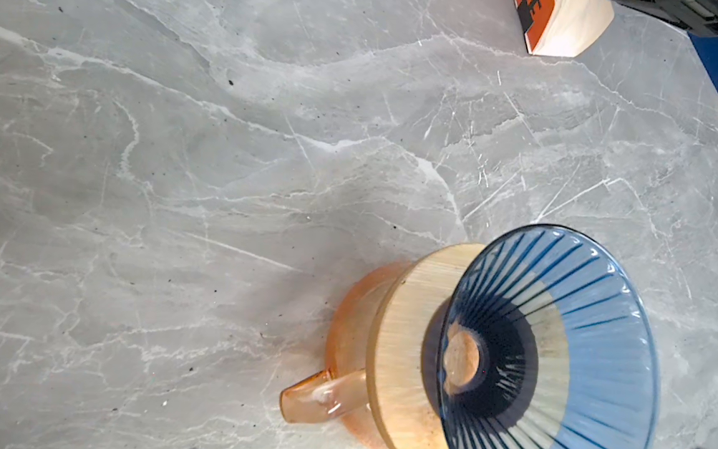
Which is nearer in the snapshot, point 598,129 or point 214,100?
point 214,100

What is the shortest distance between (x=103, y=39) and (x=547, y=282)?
26.8 centimetres

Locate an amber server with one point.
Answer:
[348, 364]

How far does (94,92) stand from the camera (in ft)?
0.945

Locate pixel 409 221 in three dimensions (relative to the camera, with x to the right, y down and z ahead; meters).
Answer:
(0.036, -0.002, 0.324)

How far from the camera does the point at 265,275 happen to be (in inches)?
11.49

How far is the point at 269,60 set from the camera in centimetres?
32.0

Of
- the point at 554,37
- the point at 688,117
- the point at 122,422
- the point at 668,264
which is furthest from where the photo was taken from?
the point at 688,117

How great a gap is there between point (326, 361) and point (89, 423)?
11.0 cm

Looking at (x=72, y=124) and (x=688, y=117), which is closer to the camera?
(x=72, y=124)

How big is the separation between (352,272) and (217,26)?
6.47 inches

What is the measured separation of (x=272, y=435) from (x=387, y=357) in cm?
11.0

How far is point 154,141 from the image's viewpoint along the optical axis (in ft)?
0.955

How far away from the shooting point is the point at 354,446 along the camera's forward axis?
0.285m

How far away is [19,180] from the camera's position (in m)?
0.270

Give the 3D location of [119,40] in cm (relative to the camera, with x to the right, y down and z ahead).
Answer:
(-13.0, -9.7, 29.7)

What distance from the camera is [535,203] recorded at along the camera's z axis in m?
0.359

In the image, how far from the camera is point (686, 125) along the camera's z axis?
0.434 m
